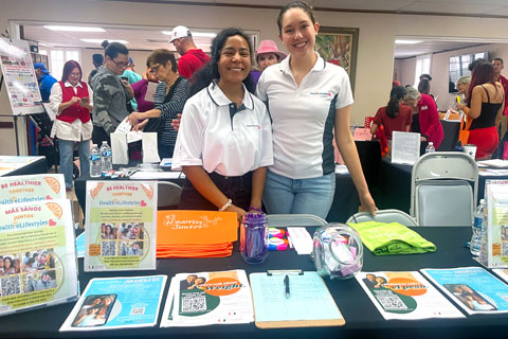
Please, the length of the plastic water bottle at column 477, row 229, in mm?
My estimate is 168 millimetres.
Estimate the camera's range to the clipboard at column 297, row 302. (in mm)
Roughly 1220 millimetres.
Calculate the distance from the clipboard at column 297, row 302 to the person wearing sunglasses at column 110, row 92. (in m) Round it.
Roughly 2.61 metres in a straight line.
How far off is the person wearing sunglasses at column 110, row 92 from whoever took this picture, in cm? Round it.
341 centimetres.
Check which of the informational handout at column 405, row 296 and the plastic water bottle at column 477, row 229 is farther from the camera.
The plastic water bottle sits farther back.
